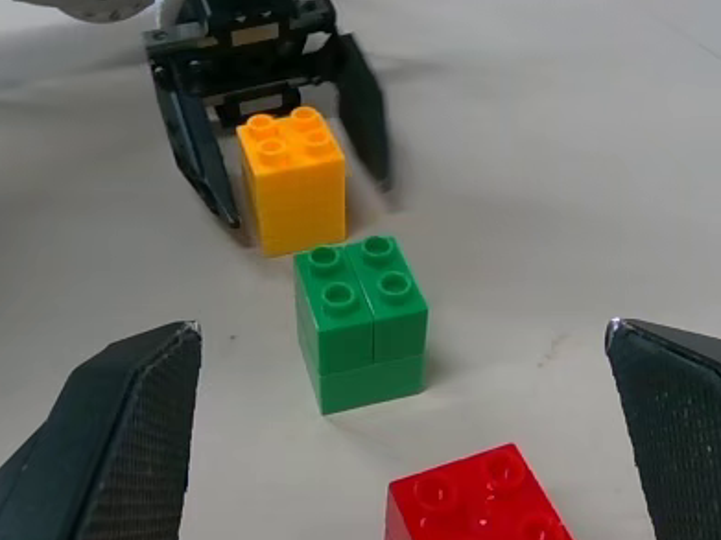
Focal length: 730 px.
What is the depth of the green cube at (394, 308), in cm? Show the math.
Actual size ≈ 3.5 cm
Opposite edges: (376, 236), (407, 357)
Size in the image = sqrt((407 - 376)^2 + (357 - 236)^2) = 125 px
Distance = focal length * actual size / size in the image = 730 * 3.5 / 125 = 20.4 cm
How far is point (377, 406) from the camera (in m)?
0.21
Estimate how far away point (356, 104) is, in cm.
29.0
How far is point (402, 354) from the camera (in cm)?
20.1
